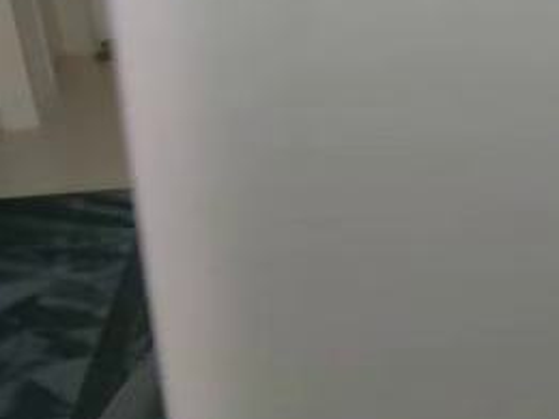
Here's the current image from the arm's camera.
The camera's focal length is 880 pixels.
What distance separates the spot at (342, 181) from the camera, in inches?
2.1 in
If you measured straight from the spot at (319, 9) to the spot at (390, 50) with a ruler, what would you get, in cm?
0.5 cm
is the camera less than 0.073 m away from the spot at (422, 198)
Yes
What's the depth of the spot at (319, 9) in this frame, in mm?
49 mm
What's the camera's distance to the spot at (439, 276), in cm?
5.4 cm
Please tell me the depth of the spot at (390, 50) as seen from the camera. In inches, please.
1.9 in
